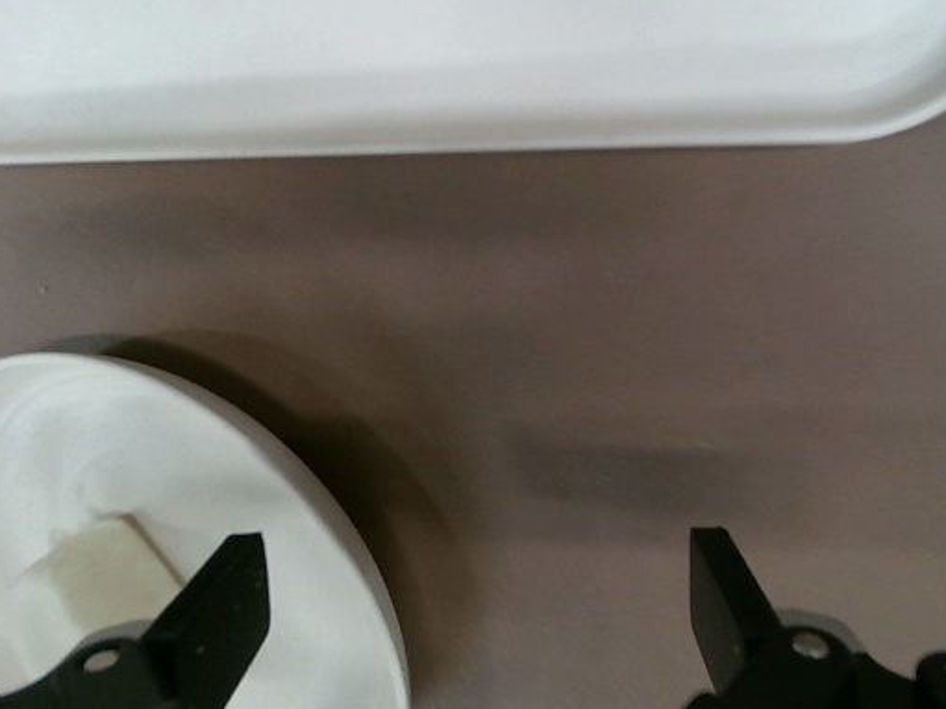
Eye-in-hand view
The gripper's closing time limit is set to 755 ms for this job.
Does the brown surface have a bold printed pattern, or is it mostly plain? Mostly plain
Is the plate at pixel (208, 465) on the left or right of the gripper as seen in the photo? Left
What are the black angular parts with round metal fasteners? Gripper fingers
What forward advance puts the fingertips level with the plate at pixel (208, 465)? Roughly is fine. Spell it out. Five centimetres
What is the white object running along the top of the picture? A tray or dish with a rounded corner
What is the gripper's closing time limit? 755 ms
